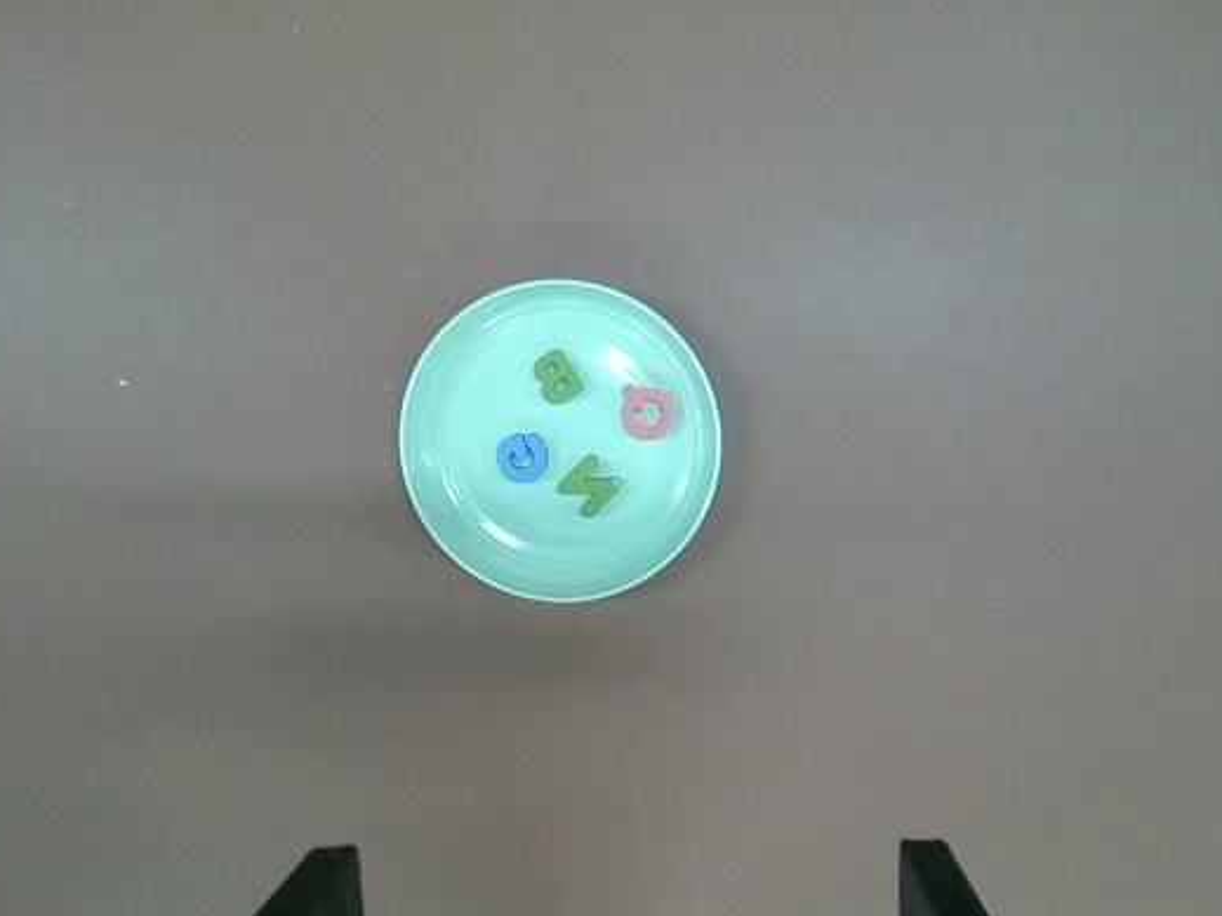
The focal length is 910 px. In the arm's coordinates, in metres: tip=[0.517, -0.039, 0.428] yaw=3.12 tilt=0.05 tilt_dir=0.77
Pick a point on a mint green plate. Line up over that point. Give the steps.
Mint green plate: at (561, 427)
Going straight down, the gripper lands at: (689, 523)
Offset right in the picture ≈ -0.081 m
Offset up in the picture ≈ 0.060 m
Picture right, in the arm's axes = (cos(yaw), sin(yaw)) = (cos(3.12), sin(3.12)) = (-1.000, 0.022)
Picture up, in the arm's axes = (-sin(yaw), cos(yaw)) = (-0.022, -1.000)
Move = offset right * picture right + offset up * picture up = -0.081 * (-1.000, 0.022) + 0.060 * (-0.022, -1.000) = (0.080, -0.062) m
New position = tip + move = (0.517, -0.039) + (0.080, -0.062) = (0.597, -0.101) m
Distance to move = sqrt(0.080^2 + (-0.062)^2) = 0.101 m
Already lined up (within 0.02 m)? 0.101 >= 0.02, so no
